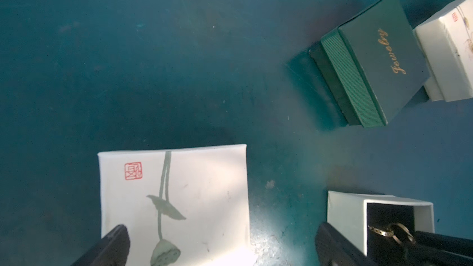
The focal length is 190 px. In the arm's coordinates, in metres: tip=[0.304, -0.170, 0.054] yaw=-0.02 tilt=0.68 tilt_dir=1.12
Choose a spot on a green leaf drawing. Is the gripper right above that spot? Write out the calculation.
Green leaf drawing: pixel (164, 206)
Spot straight below the gripper: (212, 209)
Offset right in the picture ~ -0.028 m
Offset up in the picture ~ 0.004 m
Picture right, in the arm's axes = (cos(yaw), sin(yaw)) = (cos(-0.02), sin(-0.02)) = (1.000, -0.020)
Picture up, in the arm's axes = (-sin(yaw), cos(yaw)) = (0.020, 1.000)
Move = offset right * picture right + offset up * picture up = -0.028 * (1.000, -0.020) + 0.004 * (0.020, 1.000) = (-0.028, 0.005) m
New position = tip + move = (0.304, -0.170) + (-0.028, 0.005) = (0.276, -0.165) m
Length of the move = sqrt((-0.028)**2 + 0.005**2) = 0.028 m
Lined up (within 0.02 m)? 0.028 >= 0.02, so no
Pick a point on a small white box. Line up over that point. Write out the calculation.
Small white box: pixel (346, 205)
Spot straight below the gripper: (212, 209)
Offset right in the picture ~ 0.116 m
Offset up in the picture ~ -0.010 m, after correcting for the viewing angle (in raw pixels, the point is above the landing spot)
Picture right, in the arm's axes = (cos(yaw), sin(yaw)) = (cos(-0.02), sin(-0.02)) = (1.000, -0.020)
Picture up, in the arm's axes = (-sin(yaw), cos(yaw)) = (0.020, 1.000)
Move = offset right * picture right + offset up * picture up = 0.116 * (1.000, -0.020) + (-0.010) * (0.020, 1.000) = (0.116, -0.012) m
New position = tip + move = (0.304, -0.170) + (0.116, -0.012) = (0.420, -0.182) m
Length of the move = sqrt(0.116**2 + (-0.012)**2) = 0.117 m
Already lined up (within 0.02 m)? 0.117 >= 0.02, so no
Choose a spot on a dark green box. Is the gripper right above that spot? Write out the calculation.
Dark green box: pixel (369, 58)
Spot straight below the gripper: (212, 209)
Offset right in the picture ~ 0.123 m
Offset up in the picture ~ 0.099 m
Picture right, in the arm's axes = (cos(yaw), sin(yaw)) = (cos(-0.02), sin(-0.02)) = (1.000, -0.020)
Picture up, in the arm's axes = (-sin(yaw), cos(yaw)) = (0.020, 1.000)
Move = offset right * picture right + offset up * picture up = 0.123 * (1.000, -0.020) + 0.099 * (0.020, 1.000) = (0.125, 0.097) m
New position = tip + move = (0.304, -0.170) + (0.125, 0.097) = (0.429, -0.073) m
Length of the move = sqrt(0.125**2 + 0.097**2) = 0.158 m
Lined up (within 0.02 m)? 0.158 >= 0.02, so no
